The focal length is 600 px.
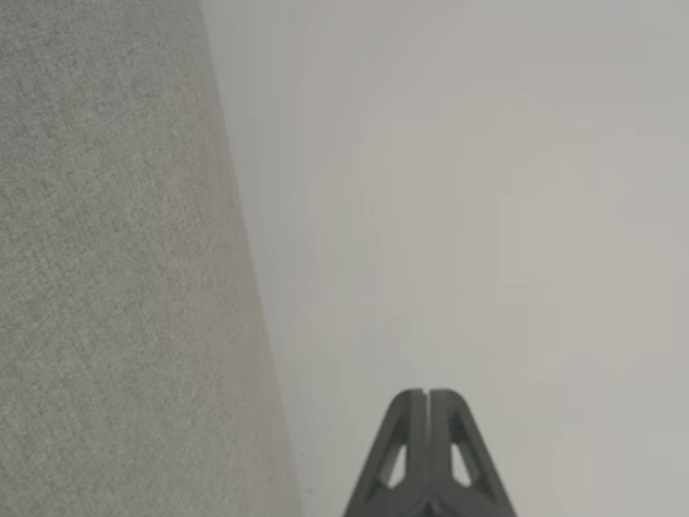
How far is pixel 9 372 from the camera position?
20.1cm

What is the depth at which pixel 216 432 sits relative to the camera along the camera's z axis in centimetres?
35.5

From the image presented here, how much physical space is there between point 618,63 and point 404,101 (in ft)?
0.57

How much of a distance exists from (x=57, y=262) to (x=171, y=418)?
0.11m

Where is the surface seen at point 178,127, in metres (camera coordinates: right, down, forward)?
(-0.086, -0.069, 0.341)

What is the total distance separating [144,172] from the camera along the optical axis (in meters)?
0.29

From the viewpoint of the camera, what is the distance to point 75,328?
23.4 centimetres

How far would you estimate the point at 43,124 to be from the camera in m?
0.23

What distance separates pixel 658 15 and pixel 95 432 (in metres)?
0.47

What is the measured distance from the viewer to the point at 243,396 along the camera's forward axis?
40.4cm

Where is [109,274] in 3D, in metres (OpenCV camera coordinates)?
(-0.093, 0.007, 0.258)

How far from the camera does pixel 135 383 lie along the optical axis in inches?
10.67

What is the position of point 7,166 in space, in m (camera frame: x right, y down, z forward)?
(-0.105, -0.028, 0.207)

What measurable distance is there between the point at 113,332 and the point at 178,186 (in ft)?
0.33

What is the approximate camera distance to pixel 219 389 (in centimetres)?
36.4

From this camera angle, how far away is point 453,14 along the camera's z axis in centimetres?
47.9
